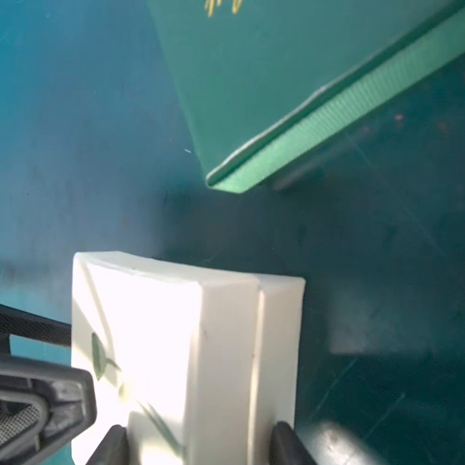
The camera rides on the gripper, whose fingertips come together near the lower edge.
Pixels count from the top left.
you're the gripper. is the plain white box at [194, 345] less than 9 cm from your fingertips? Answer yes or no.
yes
